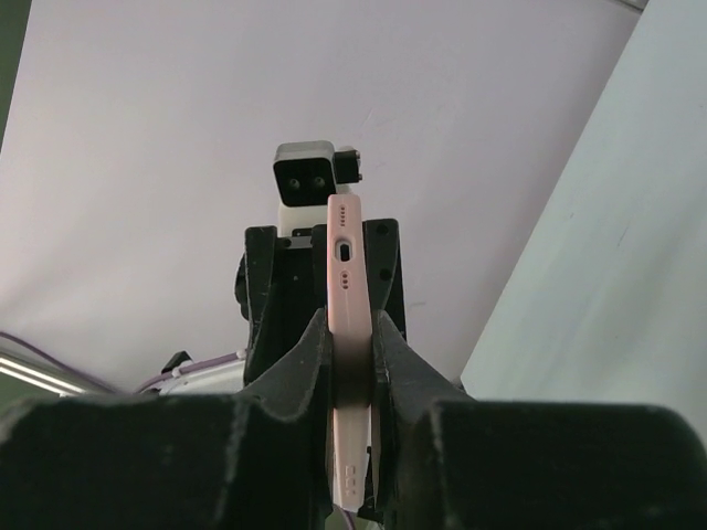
How far away from the fingertips is the phone?
1. 23 millimetres 2. 36 millimetres
Answer: 1
